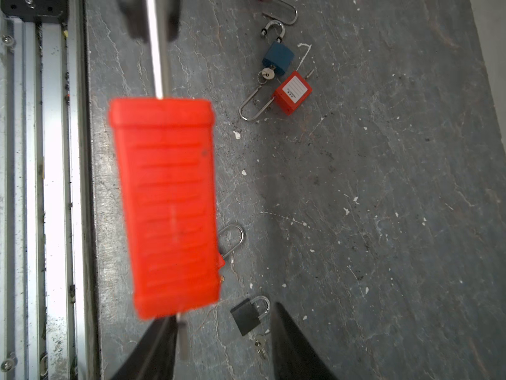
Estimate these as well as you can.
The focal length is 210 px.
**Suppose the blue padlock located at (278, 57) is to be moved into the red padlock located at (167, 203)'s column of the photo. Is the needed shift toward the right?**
no

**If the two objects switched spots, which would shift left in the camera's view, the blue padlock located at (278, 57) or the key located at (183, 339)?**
the blue padlock

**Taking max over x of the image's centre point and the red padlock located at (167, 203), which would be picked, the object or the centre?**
the centre

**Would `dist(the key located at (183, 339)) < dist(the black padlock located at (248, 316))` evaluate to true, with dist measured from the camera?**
yes

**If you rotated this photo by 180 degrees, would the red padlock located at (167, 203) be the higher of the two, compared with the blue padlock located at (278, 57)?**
yes

